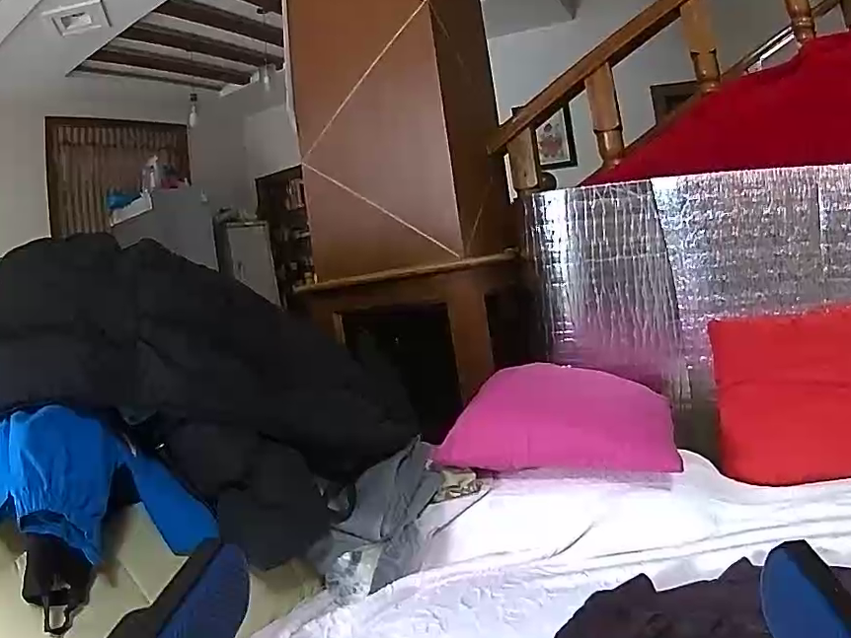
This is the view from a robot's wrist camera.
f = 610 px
Q1. To find the square red cushion at (808,389) in a copy of this photo rotated 180 degrees, should you look on the left or right?
A1. left

Q2. If the image were mirrored left to right before planning, on which side, left or right, would the square red cushion at (808,389) appear?
A2. left

